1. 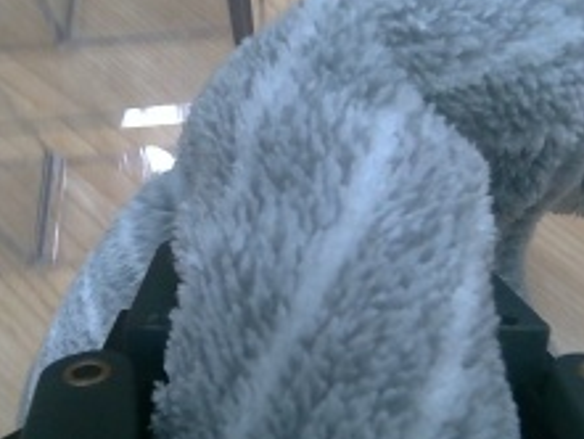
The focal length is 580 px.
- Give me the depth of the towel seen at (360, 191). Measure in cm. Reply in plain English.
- Maybe 7.0 cm.
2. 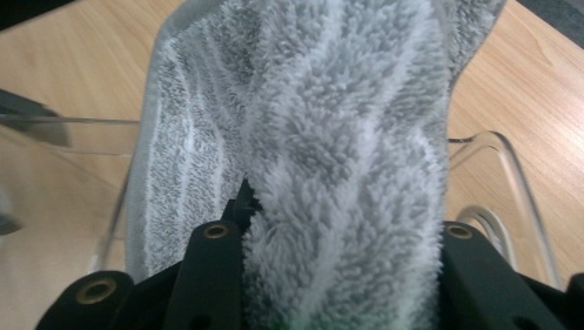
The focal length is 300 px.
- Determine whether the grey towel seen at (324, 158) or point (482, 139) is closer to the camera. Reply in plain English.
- I'd say the grey towel seen at (324, 158).
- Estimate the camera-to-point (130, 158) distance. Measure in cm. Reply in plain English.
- Its depth is about 27.2 cm.
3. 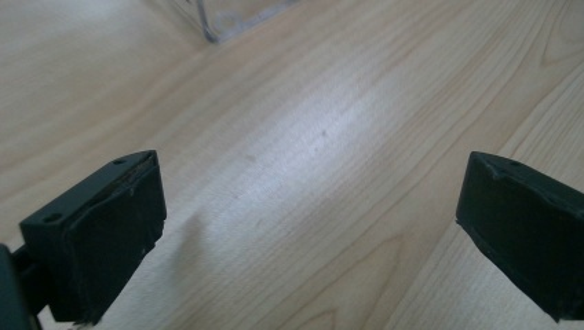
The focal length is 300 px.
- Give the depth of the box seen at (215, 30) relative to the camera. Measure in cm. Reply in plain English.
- Somewhere near 15.9 cm.
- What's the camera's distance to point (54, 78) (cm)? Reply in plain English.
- 13.8 cm from the camera.
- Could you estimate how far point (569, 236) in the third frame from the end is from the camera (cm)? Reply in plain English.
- Estimated at 18.9 cm.
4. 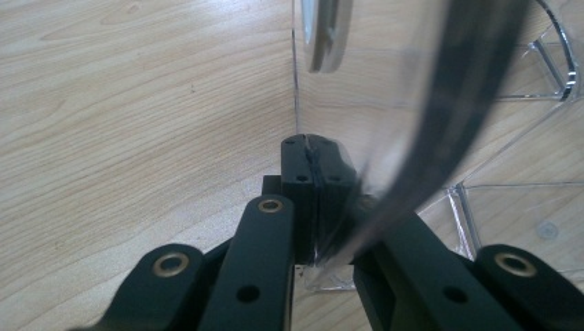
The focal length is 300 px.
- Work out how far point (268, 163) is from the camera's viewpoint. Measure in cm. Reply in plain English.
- Around 15.9 cm.
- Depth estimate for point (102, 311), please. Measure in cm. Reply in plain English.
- The depth is 12.8 cm.
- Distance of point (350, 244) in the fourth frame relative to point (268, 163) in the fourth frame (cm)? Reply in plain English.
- 8.8 cm or so.
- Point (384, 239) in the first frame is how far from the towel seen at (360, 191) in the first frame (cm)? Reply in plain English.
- Best guess: 0.7 cm.
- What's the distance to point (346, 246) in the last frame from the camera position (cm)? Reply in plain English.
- Somewhere near 8.0 cm.
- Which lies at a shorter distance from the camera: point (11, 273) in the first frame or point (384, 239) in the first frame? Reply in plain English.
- Point (384, 239) in the first frame sits closer.
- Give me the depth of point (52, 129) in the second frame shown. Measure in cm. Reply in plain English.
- It's about 28.2 cm away.
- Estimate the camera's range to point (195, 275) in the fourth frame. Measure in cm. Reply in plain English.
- 5.7 cm from the camera.
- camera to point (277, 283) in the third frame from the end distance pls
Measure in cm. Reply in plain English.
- 6.7 cm from the camera.
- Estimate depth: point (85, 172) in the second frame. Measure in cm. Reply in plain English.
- It's 26.7 cm away.
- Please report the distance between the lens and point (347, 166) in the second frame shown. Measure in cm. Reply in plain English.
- Somewhere near 6.6 cm.
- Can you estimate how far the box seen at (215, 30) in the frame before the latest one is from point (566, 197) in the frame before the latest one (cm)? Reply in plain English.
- They're about 15.9 cm apart.
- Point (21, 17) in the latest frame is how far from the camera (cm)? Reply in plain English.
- About 20.7 cm from the camera.
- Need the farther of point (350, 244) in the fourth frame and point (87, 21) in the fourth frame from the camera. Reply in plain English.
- My answer is point (87, 21) in the fourth frame.
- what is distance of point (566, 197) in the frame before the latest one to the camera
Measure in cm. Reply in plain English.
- It's roughly 6.3 cm from the lens.
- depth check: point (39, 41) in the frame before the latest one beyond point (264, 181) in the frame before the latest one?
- Yep
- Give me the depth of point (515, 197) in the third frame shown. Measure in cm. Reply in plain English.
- Its depth is about 7.0 cm.
